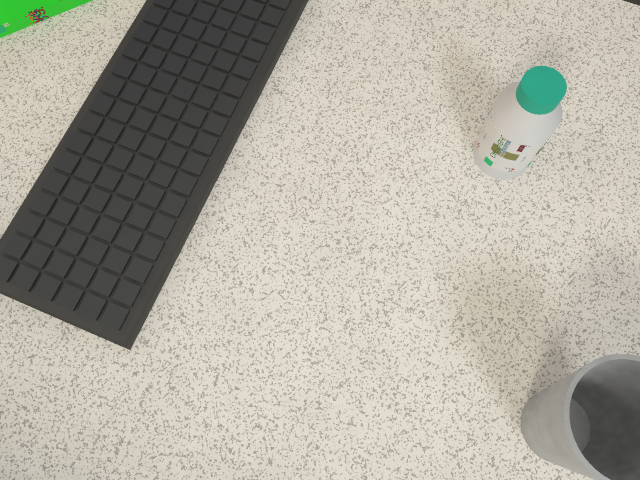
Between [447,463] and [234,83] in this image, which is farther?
[234,83]

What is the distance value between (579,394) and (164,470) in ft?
0.97

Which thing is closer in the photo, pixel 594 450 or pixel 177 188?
pixel 594 450

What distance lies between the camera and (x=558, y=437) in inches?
13.45

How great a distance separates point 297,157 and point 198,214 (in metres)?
0.09

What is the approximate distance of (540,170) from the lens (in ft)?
1.62

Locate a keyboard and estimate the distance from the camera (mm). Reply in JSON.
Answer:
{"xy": [141, 162], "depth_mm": 481}

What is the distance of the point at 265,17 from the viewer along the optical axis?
0.52m

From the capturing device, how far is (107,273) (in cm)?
45.2

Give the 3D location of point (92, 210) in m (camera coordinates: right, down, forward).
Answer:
(-0.178, -0.023, 0.471)

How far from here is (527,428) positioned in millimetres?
412

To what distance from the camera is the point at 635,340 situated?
0.45 m

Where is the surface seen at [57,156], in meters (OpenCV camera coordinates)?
(-0.211, -0.067, 0.486)

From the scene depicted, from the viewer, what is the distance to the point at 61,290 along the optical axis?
448 mm

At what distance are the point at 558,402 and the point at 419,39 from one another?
33.5 cm

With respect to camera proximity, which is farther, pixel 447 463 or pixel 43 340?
pixel 43 340

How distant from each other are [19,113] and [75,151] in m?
0.08

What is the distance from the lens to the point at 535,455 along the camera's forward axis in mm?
426
